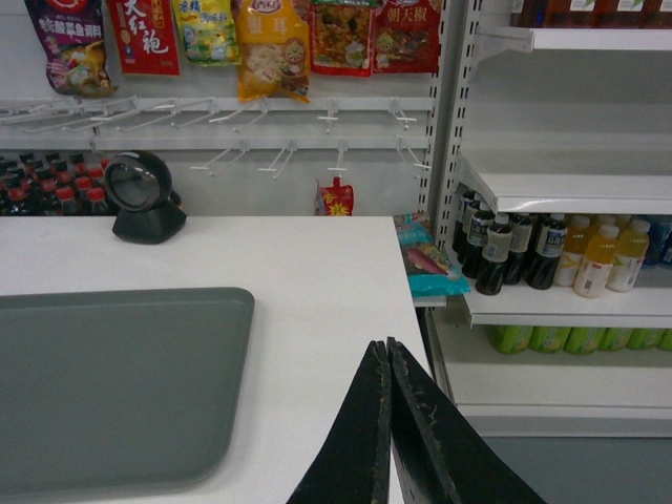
If I'm looking through this camera, how far away is point (250, 48)? Measure in cm. Number only. -> 95.1
Report the depth value at point (239, 307). Measure in cm. Number only. -> 50.9
From this vantage point, how far off is point (135, 362)? Measure in cm. Number only. -> 43.2
How distant is point (239, 307) from point (331, 324)? Measure in cm. Number only. -> 11.4
What is the depth value of point (286, 207)? Measure in cm. Number only. -> 120.4
Can you tell how far point (331, 324) is from the camera? Measure in cm. Number only. -> 49.4
